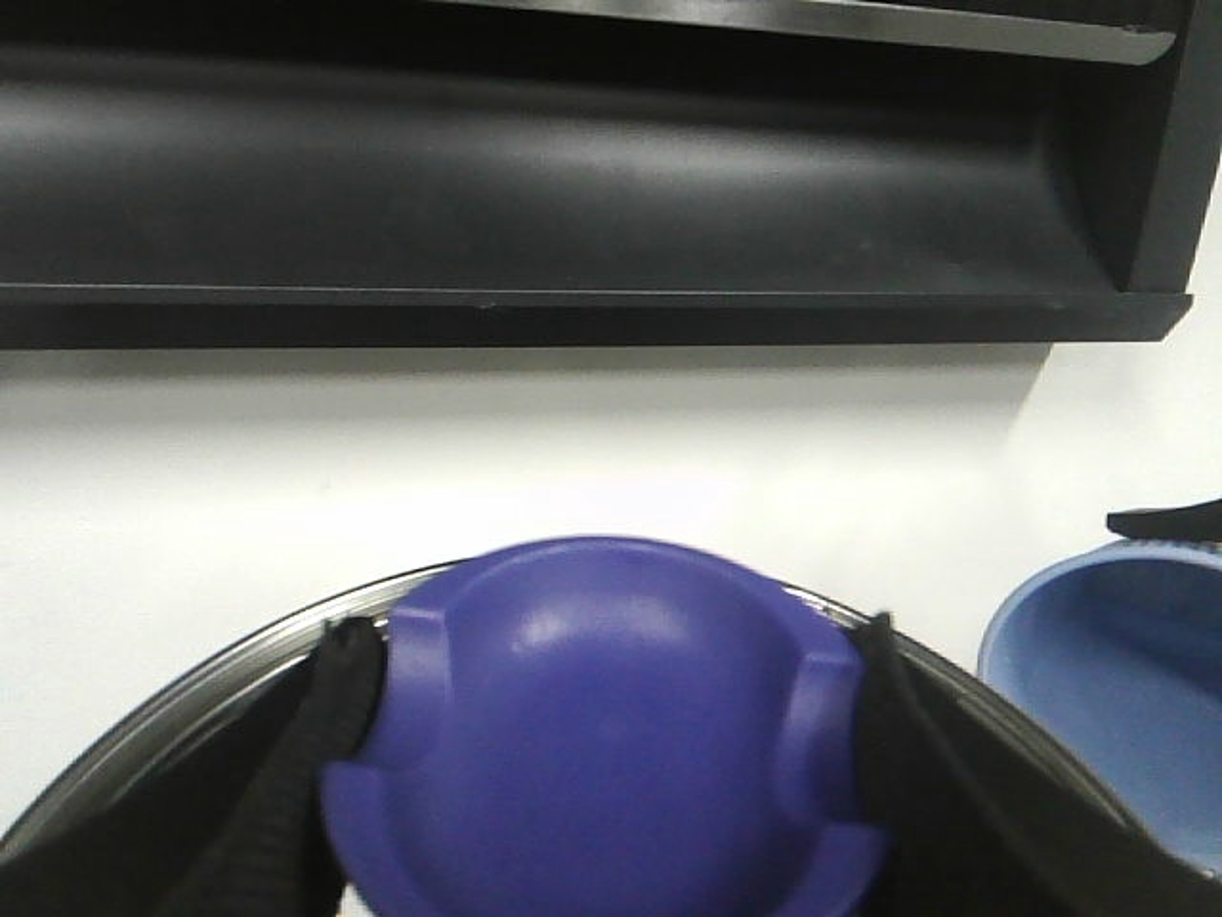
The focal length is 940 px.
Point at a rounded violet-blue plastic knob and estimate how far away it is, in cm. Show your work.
Pixel: (613, 730)
Edge pixels: (373, 727), (850, 727)
Apparent size = 850 - 373 = 477 px
Actual size: about 5.2 cm
Depth = focal length * actual size / apparent size = 940 * 5.2 / 477 = 10.2 cm
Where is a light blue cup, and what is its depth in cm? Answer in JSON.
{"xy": [1104, 644], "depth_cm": 26.0}
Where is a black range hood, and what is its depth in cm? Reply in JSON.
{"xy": [447, 172], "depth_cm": 36.8}
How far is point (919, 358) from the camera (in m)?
0.481
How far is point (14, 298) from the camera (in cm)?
30.2
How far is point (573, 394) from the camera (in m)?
0.436
